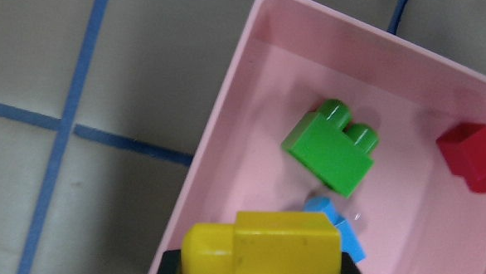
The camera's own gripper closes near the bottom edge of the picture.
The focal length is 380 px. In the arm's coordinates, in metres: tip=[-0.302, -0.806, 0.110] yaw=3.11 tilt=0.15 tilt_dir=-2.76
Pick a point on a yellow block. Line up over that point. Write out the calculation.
Yellow block: at (272, 271)
Spot straight below the gripper: (260, 266)
Error right in the image ≈ 0.000 m
Error up in the image ≈ 0.008 m
Image right, in the arm's axes = (cos(yaw), sin(yaw)) = (cos(3.11), sin(3.11)) = (-1.000, 0.032)
Image up, in the arm's axes = (-sin(yaw), cos(yaw)) = (-0.032, -1.000)
Move = error right × image right + error up × image up = 0.000 × (-1.000, 0.032) + 0.008 × (-0.032, -1.000) = (0.000, -0.008) m
New position = tip + move = (-0.302, -0.806) + (0.000, -0.008) = (-0.302, -0.814) m
Length of the move = √(0.000² + (-0.008)²) = 0.008 m
Lined up to begin with (within 0.02 m)? 0.008 < 0.02, so yes
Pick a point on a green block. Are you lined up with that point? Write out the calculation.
Green block: at (332, 150)
Spot straight below the gripper: (260, 266)
Error right in the image ≈ 0.077 m
Error up in the image ≈ 0.036 m
Image right, in the arm's axes = (cos(yaw), sin(yaw)) = (cos(3.11), sin(3.11)) = (-1.000, 0.032)
Image up, in the arm's axes = (-sin(yaw), cos(yaw)) = (-0.032, -1.000)
Move = error right × image right + error up × image up = 0.077 × (-1.000, 0.032) + 0.036 × (-0.032, -1.000) = (-0.078, -0.034) m
New position = tip + move = (-0.302, -0.806) + (-0.078, -0.034) = (-0.380, -0.840) m
Length of the move = √((-0.078)² + (-0.034)²) = 0.085 m
Lined up (within 0.02 m)? 0.085 ≥ 0.02, so no
